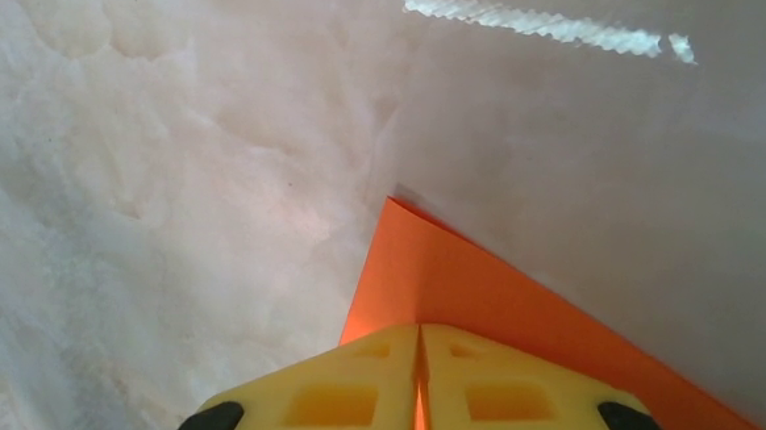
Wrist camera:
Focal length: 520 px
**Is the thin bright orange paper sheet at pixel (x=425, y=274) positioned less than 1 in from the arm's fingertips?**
Yes

